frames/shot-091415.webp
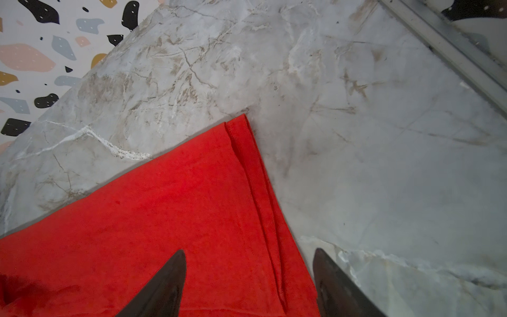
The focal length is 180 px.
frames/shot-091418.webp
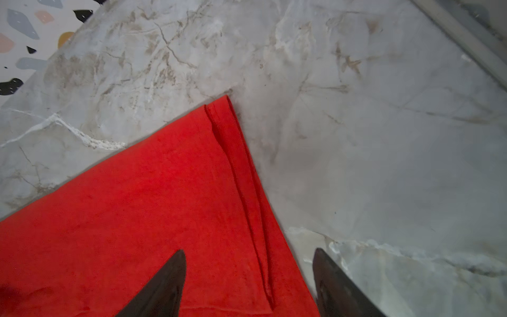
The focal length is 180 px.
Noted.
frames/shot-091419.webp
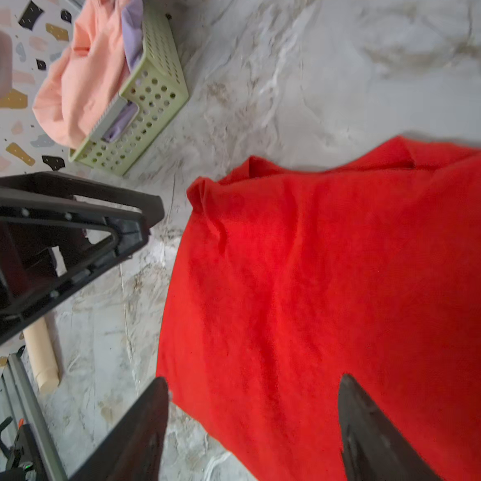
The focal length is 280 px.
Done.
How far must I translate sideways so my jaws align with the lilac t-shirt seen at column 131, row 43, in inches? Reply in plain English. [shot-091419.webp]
About 6.0 in to the left, I think.
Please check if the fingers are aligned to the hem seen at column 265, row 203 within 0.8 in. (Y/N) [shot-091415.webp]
N
